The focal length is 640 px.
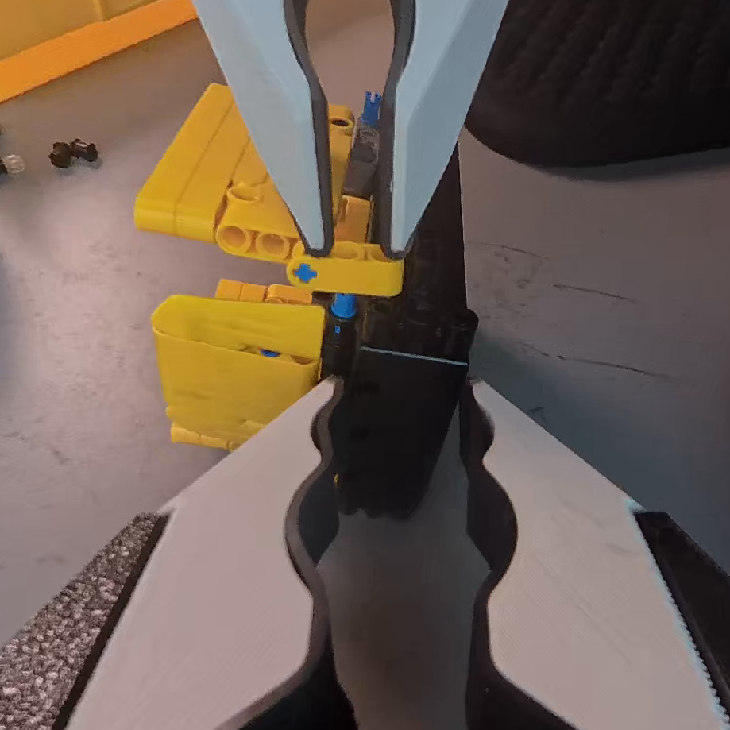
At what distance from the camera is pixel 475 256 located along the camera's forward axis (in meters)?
0.268

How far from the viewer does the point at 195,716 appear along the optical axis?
6.4 centimetres

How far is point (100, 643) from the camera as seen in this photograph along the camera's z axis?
0.241ft

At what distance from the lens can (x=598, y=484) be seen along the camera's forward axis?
97 mm

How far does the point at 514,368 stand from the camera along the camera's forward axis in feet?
0.757

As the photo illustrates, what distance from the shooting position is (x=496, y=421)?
0.116 meters

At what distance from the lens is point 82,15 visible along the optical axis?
0.308 meters

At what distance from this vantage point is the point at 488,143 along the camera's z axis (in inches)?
12.37
